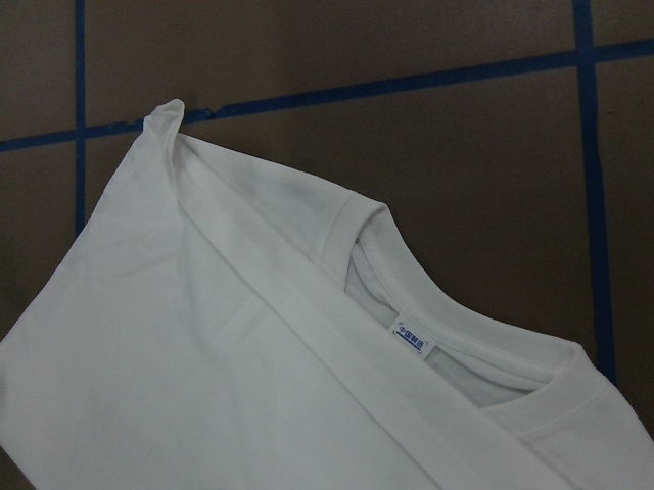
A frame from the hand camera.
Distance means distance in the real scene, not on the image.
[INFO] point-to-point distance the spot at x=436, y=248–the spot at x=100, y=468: 31.0 cm
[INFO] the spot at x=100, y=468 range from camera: 37.0 cm
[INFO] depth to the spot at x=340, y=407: 32.2 cm
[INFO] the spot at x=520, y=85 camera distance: 30.6 cm
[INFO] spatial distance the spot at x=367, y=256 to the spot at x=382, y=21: 16.7 cm
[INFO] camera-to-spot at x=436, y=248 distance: 31.5 cm
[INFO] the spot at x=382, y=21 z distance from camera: 33.4 cm
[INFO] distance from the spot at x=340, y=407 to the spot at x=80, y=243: 25.0 cm
